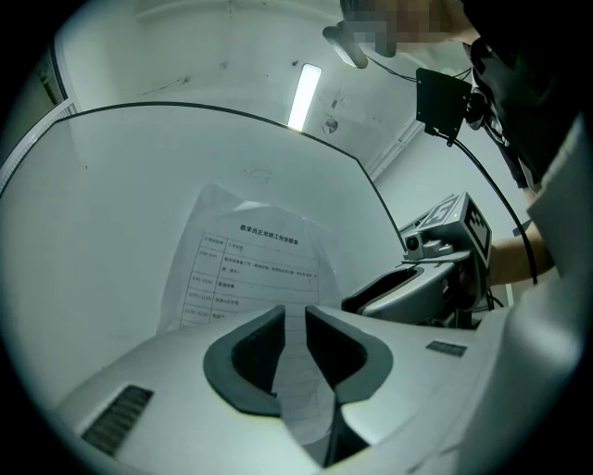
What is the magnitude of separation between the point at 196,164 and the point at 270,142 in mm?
168

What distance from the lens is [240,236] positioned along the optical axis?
0.161 m

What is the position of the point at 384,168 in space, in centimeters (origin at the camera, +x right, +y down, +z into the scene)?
(161.8, -128.1, 217.2)

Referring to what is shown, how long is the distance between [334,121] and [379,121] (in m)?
0.781

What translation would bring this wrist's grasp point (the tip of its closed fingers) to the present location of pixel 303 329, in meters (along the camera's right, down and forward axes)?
(0.001, 0.058, 0.041)

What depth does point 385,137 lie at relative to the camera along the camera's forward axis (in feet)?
6.162

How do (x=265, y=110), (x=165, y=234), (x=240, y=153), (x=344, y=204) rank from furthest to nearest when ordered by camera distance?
(x=265, y=110)
(x=344, y=204)
(x=240, y=153)
(x=165, y=234)

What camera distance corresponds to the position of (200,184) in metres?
0.161

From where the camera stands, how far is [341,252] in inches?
9.05

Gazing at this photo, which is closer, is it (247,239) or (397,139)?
(247,239)

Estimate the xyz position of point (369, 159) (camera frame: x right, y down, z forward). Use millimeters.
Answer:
(1407, -1519, 2306)

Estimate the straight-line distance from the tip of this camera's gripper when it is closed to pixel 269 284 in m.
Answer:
0.059

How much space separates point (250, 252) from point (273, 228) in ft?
0.154

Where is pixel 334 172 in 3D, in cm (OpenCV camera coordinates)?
(10.2, -17.4, 34.2)

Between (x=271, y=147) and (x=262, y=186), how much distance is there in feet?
0.409

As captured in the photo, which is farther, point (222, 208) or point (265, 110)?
point (265, 110)

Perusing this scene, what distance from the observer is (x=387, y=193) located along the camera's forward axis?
7.803ft

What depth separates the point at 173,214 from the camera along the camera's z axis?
0.428ft

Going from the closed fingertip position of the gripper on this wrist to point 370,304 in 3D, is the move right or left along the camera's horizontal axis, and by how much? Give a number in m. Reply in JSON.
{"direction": "right", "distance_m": 0.052}

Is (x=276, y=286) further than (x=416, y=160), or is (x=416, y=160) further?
(x=416, y=160)

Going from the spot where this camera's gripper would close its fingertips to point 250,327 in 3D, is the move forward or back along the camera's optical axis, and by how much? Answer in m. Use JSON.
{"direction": "back", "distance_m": 0.039}

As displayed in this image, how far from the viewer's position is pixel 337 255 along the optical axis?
0.733ft

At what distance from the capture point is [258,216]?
0.183 meters

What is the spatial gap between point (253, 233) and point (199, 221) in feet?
0.216

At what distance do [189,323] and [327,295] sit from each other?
0.549 feet

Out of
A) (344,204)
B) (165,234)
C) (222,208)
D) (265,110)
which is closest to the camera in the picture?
(165,234)

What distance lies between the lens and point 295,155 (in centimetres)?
28.9
